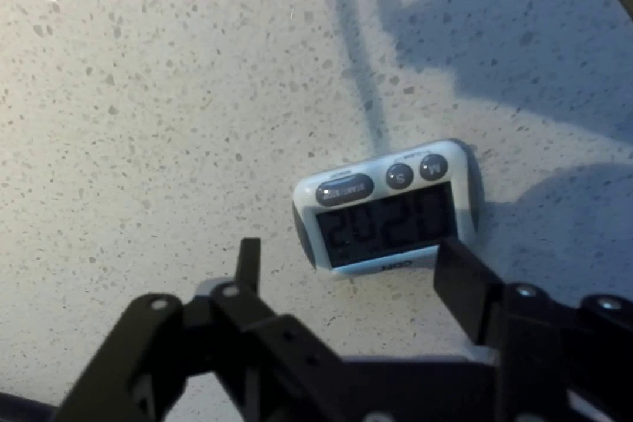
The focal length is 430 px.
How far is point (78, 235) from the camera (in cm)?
24.2
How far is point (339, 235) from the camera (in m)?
0.214
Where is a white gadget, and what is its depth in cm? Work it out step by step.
Pixel: (308, 203)
Edge pixels: (298, 237), (477, 190)
Size in pixels = sqrt((477 - 298)**2 + (237 - 190)**2) = 185 px
Real size ~ 8.8 cm
Distance from the camera = focal length * real size / size in pixels = 430 * 8.8 / 185 = 20.5 cm
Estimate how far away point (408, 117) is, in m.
0.198
